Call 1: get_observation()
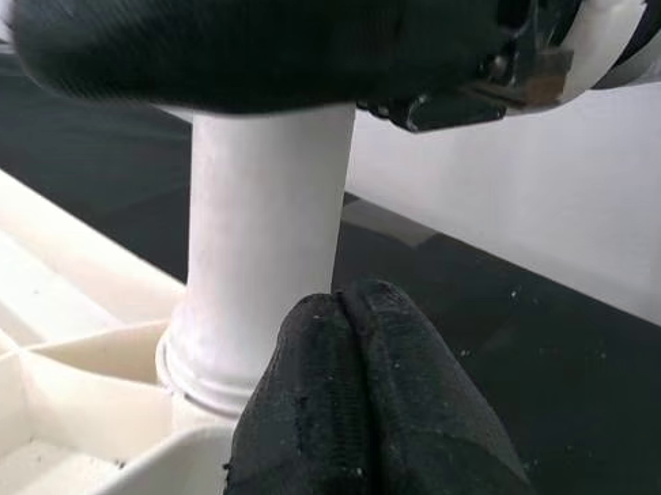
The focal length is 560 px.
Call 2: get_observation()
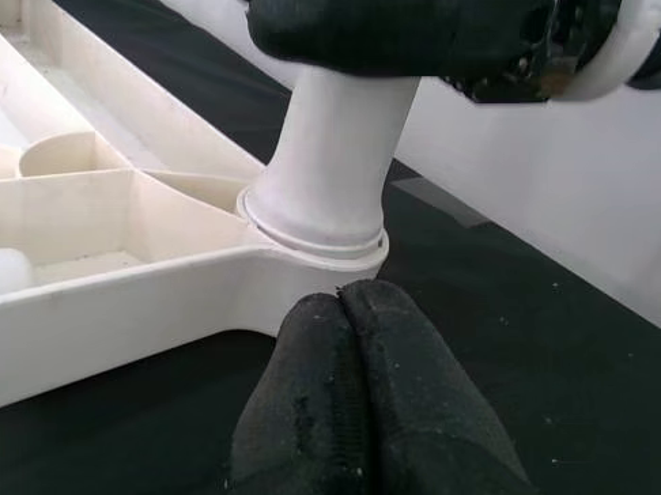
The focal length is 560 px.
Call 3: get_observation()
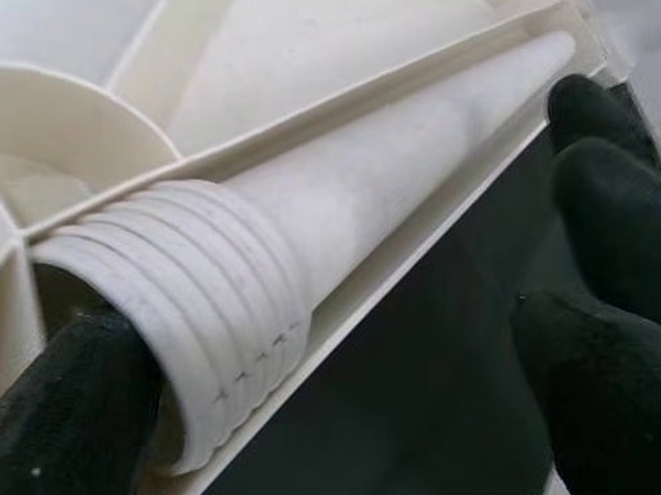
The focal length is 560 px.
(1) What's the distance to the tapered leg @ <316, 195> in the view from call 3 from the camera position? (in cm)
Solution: 12.4 cm
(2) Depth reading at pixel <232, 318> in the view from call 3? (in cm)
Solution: 8.6 cm
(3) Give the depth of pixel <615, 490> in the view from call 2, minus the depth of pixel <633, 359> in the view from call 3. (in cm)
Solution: 16.2 cm
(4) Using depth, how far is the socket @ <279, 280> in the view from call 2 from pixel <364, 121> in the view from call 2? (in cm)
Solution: 6.8 cm
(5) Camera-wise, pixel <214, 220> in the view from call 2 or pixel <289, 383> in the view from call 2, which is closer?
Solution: pixel <289, 383> in the view from call 2
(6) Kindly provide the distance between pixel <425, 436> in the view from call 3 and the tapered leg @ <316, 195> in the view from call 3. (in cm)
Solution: 13.5 cm
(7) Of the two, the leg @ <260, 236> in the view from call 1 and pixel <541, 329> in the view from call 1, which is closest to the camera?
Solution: the leg @ <260, 236> in the view from call 1
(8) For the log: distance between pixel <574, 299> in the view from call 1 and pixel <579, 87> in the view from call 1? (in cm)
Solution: 25.2 cm
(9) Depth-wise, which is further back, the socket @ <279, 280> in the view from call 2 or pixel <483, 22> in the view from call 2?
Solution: the socket @ <279, 280> in the view from call 2
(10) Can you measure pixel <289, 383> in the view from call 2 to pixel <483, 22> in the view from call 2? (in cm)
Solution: 10.9 cm
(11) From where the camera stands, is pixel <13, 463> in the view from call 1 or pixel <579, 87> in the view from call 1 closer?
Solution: pixel <579, 87> in the view from call 1
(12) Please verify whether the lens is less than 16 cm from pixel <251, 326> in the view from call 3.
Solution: yes
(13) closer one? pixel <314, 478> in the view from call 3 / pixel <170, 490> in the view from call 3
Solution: pixel <170, 490> in the view from call 3
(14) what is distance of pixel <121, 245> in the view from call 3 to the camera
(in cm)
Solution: 8.1 cm
